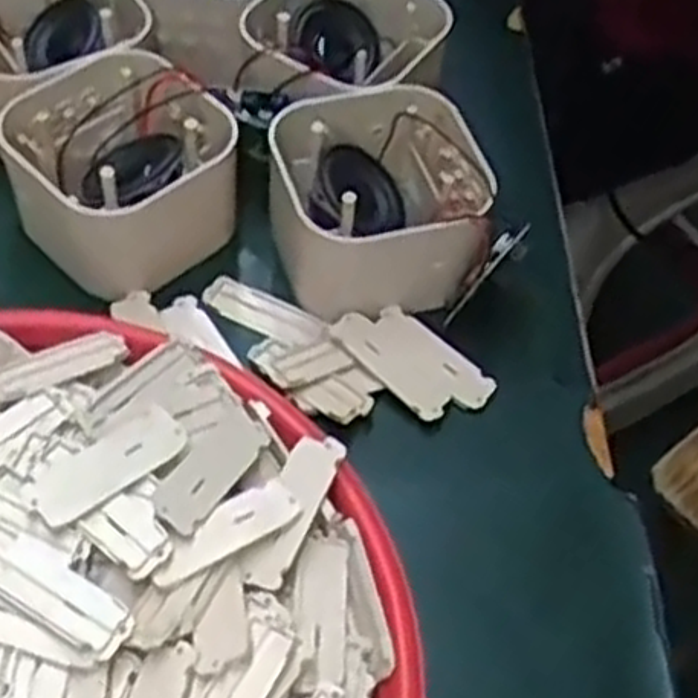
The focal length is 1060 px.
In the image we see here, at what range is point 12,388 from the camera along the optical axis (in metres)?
0.389

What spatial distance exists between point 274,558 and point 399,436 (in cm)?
10.0

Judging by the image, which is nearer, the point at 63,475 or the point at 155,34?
the point at 63,475

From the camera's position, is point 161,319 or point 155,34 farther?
point 155,34

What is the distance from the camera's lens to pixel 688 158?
983 millimetres

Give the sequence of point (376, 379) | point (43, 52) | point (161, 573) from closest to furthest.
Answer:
point (161, 573)
point (376, 379)
point (43, 52)

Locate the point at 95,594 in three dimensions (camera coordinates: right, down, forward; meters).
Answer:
(-0.083, 0.081, 0.342)

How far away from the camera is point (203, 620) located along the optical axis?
34.7 cm

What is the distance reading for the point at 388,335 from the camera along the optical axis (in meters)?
0.467

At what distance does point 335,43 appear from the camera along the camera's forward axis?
1.785ft

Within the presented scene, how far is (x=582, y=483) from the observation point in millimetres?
443

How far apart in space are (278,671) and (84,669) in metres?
0.062

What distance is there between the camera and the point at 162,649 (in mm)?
343

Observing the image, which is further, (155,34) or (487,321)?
(155,34)

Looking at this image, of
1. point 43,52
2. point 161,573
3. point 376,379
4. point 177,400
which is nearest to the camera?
point 161,573

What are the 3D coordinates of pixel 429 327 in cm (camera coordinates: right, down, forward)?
(3.6, -0.9, 47.3)

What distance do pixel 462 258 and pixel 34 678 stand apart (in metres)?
0.246

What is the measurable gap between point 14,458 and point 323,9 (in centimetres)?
29.0

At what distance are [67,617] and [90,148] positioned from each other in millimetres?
244

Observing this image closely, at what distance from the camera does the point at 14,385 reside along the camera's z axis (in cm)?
38.9

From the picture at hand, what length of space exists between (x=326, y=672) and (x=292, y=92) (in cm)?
27.7

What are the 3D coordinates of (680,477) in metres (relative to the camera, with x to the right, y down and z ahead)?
(0.221, 0.086, 0.709)

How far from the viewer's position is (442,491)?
441 mm
